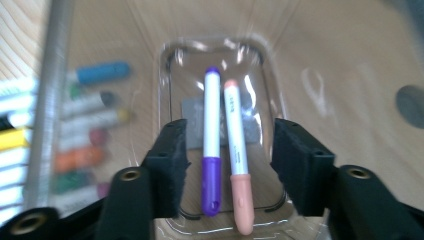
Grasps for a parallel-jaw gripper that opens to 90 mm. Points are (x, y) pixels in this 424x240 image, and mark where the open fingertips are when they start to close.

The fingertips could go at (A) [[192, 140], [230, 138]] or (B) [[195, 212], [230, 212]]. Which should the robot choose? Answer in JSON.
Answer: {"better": "A", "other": "off_balance"}

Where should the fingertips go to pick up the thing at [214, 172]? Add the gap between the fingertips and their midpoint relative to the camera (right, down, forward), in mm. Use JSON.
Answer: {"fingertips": [[191, 136], [231, 136]], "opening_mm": 37, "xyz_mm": [0, 15, 205]}

